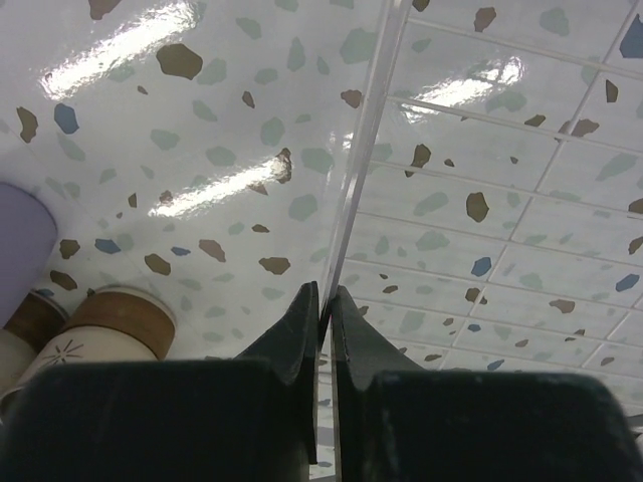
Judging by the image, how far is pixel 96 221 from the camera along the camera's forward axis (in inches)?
9.40

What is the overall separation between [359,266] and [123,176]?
149 millimetres

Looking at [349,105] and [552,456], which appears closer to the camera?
[552,456]

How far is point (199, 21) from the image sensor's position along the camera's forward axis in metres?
0.176

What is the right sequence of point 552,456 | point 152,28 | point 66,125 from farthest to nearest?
1. point 66,125
2. point 152,28
3. point 552,456

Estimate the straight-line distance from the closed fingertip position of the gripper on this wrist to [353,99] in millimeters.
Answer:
102

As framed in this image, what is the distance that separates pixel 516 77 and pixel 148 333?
255 mm

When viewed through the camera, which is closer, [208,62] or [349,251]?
[208,62]

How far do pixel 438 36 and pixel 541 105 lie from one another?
64mm

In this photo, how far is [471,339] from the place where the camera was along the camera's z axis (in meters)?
0.294

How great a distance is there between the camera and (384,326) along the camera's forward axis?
28.7cm

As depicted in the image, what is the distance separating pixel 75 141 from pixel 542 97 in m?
0.241

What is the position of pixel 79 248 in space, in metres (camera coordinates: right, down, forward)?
(-0.160, 0.001, 0.251)

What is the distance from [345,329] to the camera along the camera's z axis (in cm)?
9.7

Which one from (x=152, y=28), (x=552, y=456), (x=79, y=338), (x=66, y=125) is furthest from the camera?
(x=79, y=338)

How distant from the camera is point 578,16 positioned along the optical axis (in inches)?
6.78

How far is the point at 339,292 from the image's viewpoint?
5.17 inches

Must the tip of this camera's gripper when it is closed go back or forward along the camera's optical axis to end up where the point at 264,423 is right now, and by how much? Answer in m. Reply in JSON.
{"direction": "back", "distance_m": 0.108}

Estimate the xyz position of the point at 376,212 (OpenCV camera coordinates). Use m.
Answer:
(0.027, -0.020, 0.232)

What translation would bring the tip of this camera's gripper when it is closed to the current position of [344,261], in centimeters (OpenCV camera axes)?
(1.1, -0.9, 10.2)

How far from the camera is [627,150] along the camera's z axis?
0.207m

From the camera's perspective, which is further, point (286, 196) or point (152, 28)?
point (286, 196)

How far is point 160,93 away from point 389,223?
0.141 meters

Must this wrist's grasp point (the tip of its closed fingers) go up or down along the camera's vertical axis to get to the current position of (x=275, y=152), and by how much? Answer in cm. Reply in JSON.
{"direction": "up", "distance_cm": 6.9}

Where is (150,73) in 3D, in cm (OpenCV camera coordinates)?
(-8.7, -8.4, 18.9)

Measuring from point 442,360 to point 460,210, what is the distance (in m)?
0.136

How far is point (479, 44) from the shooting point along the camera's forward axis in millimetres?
180
